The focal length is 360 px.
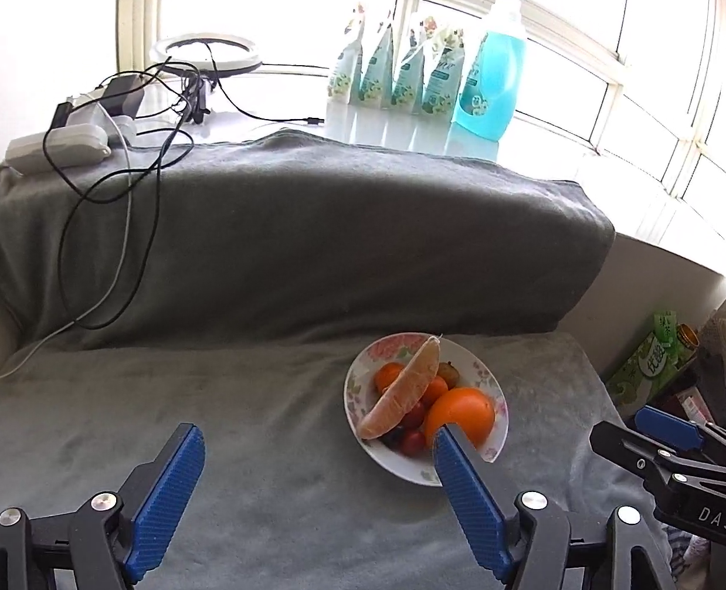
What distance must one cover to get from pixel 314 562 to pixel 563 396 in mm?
372

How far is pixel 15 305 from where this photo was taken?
0.286m

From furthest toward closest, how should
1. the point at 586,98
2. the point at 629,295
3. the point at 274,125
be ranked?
the point at 586,98 → the point at 629,295 → the point at 274,125

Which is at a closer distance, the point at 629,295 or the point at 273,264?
the point at 273,264

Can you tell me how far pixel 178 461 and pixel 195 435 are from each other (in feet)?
0.052

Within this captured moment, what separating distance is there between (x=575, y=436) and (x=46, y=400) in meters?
0.628

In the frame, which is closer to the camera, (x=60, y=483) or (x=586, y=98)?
(x=60, y=483)

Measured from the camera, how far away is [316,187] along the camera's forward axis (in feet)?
1.036

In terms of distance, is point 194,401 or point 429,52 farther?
point 429,52

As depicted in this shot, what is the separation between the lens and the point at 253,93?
1.929ft

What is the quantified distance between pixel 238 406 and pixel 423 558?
0.753 feet

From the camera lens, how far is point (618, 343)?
0.658m

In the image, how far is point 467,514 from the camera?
0.263ft

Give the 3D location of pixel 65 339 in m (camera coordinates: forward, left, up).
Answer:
(0.331, 0.364, -0.045)

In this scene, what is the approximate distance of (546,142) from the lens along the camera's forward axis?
83.9cm

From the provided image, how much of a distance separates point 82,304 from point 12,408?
0.155m

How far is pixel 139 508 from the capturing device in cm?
5.9

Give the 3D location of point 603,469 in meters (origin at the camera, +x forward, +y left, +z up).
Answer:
(0.340, -0.312, -0.203)

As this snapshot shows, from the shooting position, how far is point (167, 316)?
0.362 m

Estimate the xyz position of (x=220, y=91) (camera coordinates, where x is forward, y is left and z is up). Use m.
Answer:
(0.572, 0.256, 0.398)

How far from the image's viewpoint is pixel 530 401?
40.4 cm

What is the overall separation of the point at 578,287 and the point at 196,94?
2.051ft

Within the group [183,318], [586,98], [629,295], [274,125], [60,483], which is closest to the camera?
[60,483]
